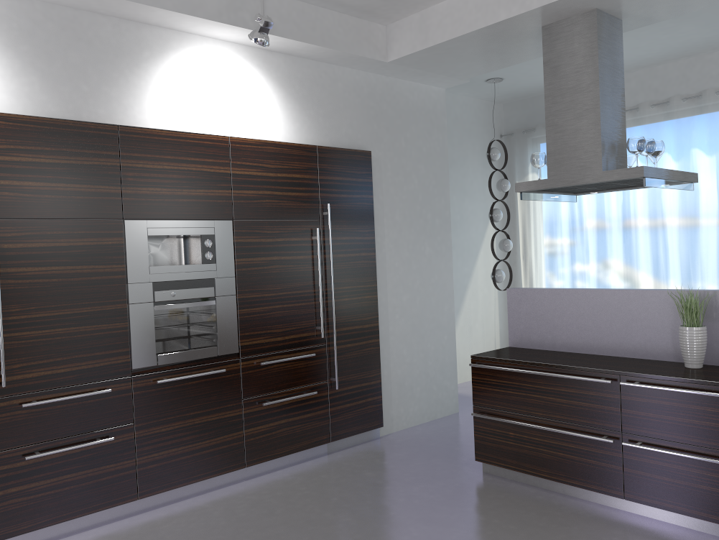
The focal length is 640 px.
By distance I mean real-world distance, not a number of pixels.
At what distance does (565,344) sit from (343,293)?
70.6 inches

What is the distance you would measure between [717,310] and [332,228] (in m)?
2.81

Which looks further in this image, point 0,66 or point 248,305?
point 248,305

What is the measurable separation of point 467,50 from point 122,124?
2718 millimetres

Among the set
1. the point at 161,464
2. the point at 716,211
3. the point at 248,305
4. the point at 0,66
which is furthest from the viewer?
the point at 716,211

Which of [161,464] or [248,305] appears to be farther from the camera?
[248,305]

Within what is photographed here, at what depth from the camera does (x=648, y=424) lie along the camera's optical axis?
11.9 ft

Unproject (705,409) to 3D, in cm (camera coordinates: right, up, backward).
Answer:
(185, -75, -341)

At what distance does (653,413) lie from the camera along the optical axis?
11.9 feet

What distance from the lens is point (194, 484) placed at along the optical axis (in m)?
4.41

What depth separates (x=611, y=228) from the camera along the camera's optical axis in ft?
24.0

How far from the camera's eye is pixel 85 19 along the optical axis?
397 centimetres

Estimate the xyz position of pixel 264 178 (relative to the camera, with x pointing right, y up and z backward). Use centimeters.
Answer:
(-71, 68, -477)

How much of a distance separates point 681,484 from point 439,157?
3657 millimetres

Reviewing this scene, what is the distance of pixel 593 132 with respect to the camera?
14.3 feet

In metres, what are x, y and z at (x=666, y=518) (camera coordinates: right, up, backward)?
(1.76, -1.42, -3.65)

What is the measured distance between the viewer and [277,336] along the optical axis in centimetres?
483

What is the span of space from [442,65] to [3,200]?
3.59 metres

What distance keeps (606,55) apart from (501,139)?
3956 mm

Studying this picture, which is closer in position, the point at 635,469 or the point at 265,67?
the point at 635,469

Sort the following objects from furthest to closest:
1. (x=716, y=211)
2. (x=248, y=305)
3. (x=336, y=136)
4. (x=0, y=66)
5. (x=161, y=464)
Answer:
(x=716, y=211)
(x=336, y=136)
(x=248, y=305)
(x=161, y=464)
(x=0, y=66)

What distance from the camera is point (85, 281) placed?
153 inches

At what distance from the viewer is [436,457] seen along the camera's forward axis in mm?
4977
